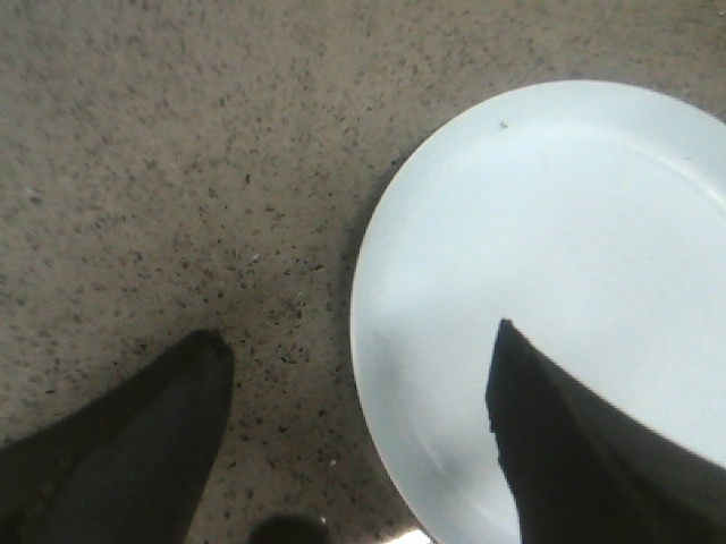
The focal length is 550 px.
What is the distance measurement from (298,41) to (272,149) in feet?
0.155

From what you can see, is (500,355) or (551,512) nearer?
(551,512)

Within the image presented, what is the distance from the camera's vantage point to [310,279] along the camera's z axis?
192 millimetres

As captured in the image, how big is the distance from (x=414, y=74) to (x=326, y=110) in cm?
4.0

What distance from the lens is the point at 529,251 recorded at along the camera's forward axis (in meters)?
0.205

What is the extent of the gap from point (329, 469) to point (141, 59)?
6.26 inches

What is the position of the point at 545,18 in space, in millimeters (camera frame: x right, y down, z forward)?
(77, -98, 240)

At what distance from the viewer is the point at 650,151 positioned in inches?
8.47

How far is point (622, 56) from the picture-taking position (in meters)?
0.241

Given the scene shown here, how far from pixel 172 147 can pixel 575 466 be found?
0.166 meters

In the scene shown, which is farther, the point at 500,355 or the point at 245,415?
the point at 245,415

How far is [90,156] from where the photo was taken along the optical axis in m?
0.193

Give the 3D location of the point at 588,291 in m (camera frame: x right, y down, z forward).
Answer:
(0.082, 0.016, 0.205)

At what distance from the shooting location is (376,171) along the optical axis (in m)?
0.207

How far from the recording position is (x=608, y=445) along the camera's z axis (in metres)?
0.076

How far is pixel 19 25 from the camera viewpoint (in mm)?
202

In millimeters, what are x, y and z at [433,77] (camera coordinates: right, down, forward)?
(28, -67, 222)

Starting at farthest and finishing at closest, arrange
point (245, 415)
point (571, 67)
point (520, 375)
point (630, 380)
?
point (571, 67)
point (630, 380)
point (245, 415)
point (520, 375)

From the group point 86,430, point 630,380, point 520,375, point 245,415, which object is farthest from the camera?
point 630,380

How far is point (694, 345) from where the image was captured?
205 millimetres

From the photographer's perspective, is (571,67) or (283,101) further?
(571,67)

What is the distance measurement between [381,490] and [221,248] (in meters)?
0.095

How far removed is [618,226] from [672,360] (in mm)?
52
